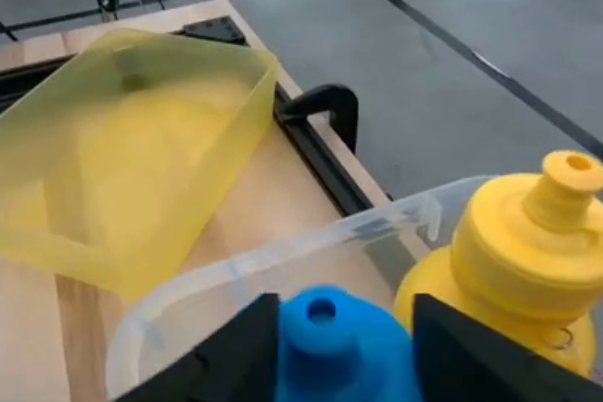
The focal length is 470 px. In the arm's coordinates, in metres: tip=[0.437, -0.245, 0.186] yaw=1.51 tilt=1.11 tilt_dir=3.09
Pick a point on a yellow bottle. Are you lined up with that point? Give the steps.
Yellow bottle: pixel (532, 275)
Where the gripper would land if lowered straight down: (348, 313)
Error right in the image: about 0.052 m
Error up in the image: about 0.017 m
Image right, in the arm's axes = (cos(yaw), sin(yaw)) = (cos(1.51), sin(1.51)) = (0.061, 0.998)
Image up, in the arm's axes = (-sin(yaw), cos(yaw)) = (-0.998, 0.061)
Move = error right * image right + error up * image up = 0.052 * (0.061, 0.998) + 0.017 * (-0.998, 0.061) = (-0.014, 0.053) m
Target = tip + move = (0.437, -0.245) + (-0.014, 0.053) = (0.423, -0.192) m
Length of the move = sqrt((-0.014)^2 + 0.053^2) = 0.055 m
Lined up (within 0.02 m)? 0.055 >= 0.02, so no
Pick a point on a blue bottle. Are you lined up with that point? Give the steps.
Blue bottle: pixel (337, 391)
Where the gripper would land if lowered straight down: (348, 313)
Error right in the image: about -0.004 m
Error up in the image: about -0.019 m
Image right, in the arm's axes = (cos(yaw), sin(yaw)) = (cos(1.51), sin(1.51)) = (0.061, 0.998)
Image up, in the arm's axes = (-sin(yaw), cos(yaw)) = (-0.998, 0.061)
Move = error right * image right + error up * image up = -0.004 * (0.061, 0.998) + (-0.019) * (-0.998, 0.061) = (0.019, -0.005) m
Target = tip + move = (0.437, -0.245) + (0.019, -0.005) = (0.456, -0.250) m
Length of the move = sqrt(0.019^2 + (-0.005)^2) = 0.01965 m
Lined up (within 0.02 m)? 0.01965 < 0.02, so yes
